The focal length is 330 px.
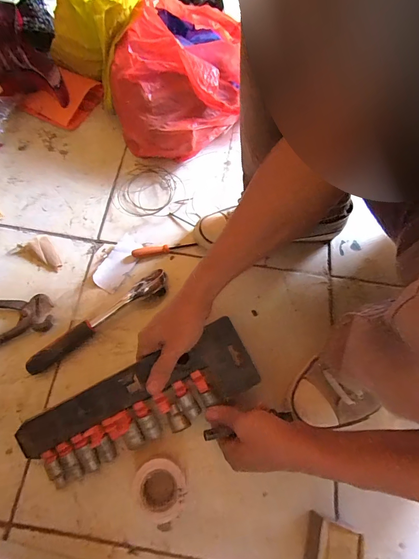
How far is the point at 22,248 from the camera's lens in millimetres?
533

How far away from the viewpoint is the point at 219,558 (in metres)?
0.42

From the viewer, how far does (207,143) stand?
24.12 inches

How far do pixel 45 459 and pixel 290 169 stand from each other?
45.4 centimetres

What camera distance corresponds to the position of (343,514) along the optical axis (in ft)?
1.48

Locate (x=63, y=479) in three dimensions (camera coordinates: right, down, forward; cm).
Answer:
(-18.4, 24.8, 41.3)

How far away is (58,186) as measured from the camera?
1.936 ft

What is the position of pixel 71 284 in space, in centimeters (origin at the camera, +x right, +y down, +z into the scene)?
(-22.7, 0.7, 52.5)

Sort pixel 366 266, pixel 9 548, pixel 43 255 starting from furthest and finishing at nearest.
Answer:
pixel 366 266 > pixel 43 255 > pixel 9 548

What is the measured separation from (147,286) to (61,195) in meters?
0.26

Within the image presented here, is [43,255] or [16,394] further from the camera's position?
[43,255]

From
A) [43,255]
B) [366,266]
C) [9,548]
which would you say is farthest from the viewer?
[366,266]

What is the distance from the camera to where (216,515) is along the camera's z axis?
1.435 feet

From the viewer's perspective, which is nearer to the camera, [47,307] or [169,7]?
[47,307]

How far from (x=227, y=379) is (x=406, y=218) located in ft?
0.97

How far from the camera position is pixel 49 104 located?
2.125ft

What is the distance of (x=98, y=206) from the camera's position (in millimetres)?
585

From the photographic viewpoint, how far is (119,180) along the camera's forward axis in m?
0.60

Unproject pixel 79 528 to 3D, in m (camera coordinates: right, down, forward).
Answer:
(-0.162, 0.306, 0.415)

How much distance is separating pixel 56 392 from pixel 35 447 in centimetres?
7.3

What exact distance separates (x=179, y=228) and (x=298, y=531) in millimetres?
458

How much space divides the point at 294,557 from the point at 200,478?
5.44 inches
